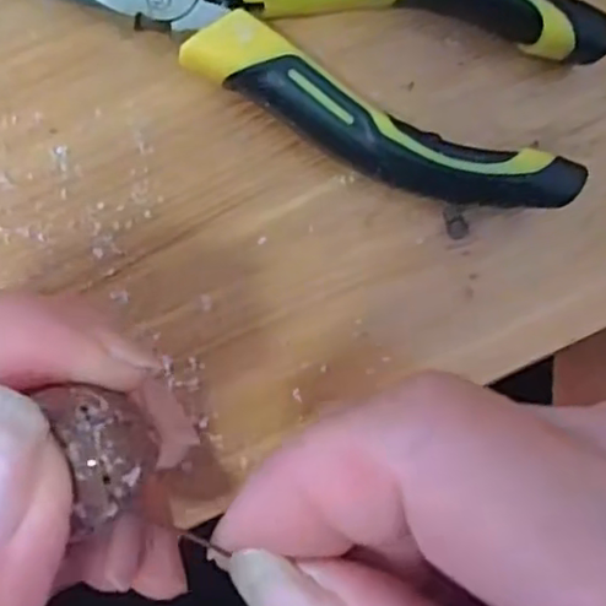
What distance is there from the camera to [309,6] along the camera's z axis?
6.74 inches

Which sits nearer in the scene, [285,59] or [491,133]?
[285,59]

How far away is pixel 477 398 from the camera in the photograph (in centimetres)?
10.5

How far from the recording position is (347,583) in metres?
0.110

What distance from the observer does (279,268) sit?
0.600 ft

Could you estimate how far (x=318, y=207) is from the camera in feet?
0.607

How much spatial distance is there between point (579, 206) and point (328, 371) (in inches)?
3.08

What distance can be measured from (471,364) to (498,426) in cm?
9.4

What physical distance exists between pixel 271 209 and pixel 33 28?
0.067 m

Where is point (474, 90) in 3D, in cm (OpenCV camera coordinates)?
(4.2, -5.3, 19.4)

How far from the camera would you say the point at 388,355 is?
0.191m

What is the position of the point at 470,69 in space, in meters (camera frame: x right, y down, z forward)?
(0.041, -0.058, 0.193)

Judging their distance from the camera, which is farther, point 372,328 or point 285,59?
point 372,328

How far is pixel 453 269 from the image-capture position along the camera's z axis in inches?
7.66

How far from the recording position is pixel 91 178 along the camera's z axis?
0.173 m

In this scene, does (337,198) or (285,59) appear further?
(337,198)

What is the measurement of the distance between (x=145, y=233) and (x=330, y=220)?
0.044m

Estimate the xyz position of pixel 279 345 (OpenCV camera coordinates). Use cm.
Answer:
(-0.6, 1.0, 18.4)

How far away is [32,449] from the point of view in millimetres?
99

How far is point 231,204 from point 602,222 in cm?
9.7
